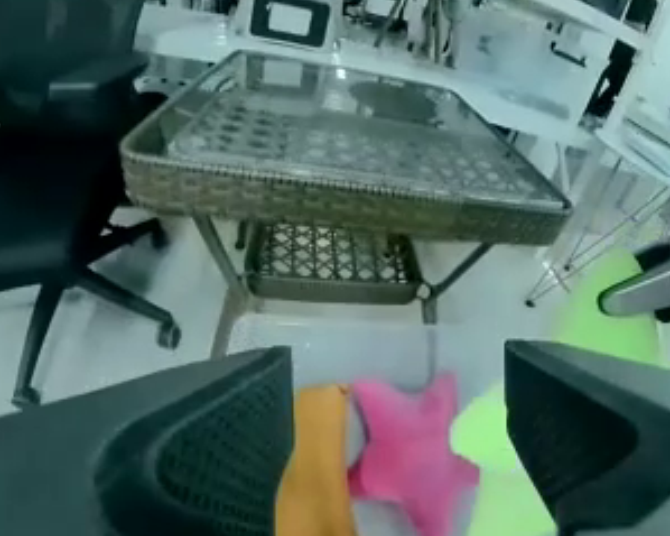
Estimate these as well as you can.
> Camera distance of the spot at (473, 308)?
1.151 metres
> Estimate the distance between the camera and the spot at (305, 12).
0.789 metres
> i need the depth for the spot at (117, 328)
0.871 metres
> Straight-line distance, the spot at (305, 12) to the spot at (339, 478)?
1.123 metres
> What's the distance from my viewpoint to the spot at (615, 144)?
0.712 metres
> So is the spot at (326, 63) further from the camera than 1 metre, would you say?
no
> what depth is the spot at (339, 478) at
0.614 metres
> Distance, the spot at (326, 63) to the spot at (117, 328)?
0.895 metres
